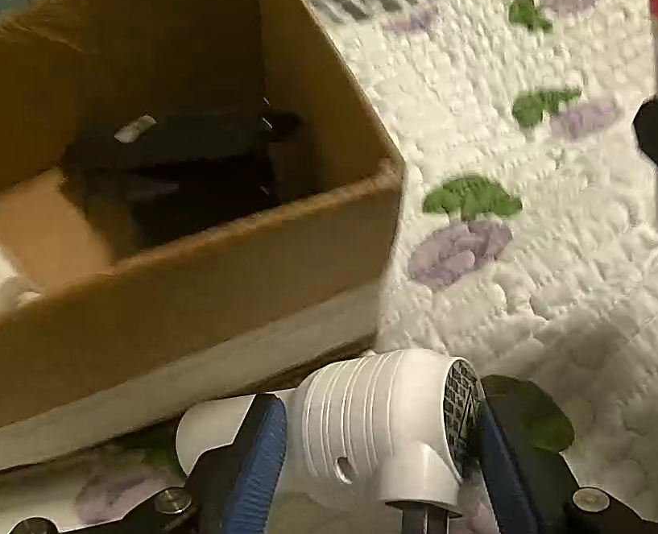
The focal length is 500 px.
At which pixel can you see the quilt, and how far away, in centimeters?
[559,310], 17.3 centimeters

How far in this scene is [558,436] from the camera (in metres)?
0.15

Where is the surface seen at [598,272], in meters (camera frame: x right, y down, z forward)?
(0.104, 0.002, 0.173)

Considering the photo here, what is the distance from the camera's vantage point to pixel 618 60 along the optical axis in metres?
0.25

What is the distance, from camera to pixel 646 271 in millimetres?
162

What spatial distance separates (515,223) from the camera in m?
0.21

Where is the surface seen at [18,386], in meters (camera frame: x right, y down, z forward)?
(-0.089, 0.032, 0.118)

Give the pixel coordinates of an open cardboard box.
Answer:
(100,342)

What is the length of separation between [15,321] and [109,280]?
27 mm

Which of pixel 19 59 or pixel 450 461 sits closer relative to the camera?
pixel 450 461

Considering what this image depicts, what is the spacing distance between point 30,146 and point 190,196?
14.3 centimetres

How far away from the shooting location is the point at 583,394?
0.500 ft

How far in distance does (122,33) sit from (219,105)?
3.14 inches

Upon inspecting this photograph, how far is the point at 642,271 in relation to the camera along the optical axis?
0.16 meters

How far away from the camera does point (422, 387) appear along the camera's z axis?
110 mm

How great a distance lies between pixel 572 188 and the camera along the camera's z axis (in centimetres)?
20.5

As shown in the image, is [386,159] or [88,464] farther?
[88,464]

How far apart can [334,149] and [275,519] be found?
13.3cm

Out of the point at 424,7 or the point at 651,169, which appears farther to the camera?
the point at 424,7
